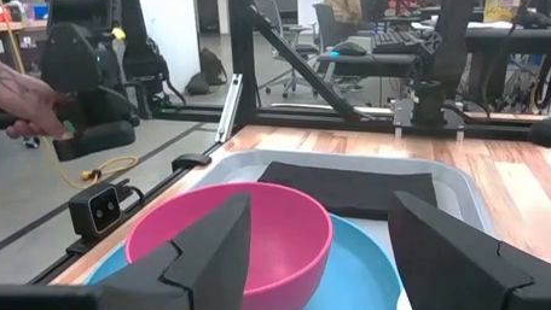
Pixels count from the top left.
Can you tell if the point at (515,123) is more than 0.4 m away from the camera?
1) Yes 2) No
1

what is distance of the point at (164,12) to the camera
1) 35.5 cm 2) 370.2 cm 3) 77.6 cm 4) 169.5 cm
2

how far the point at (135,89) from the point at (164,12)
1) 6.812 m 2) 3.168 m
2

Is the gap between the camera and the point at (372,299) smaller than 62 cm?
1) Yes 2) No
1

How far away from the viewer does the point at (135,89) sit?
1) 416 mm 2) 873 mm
2

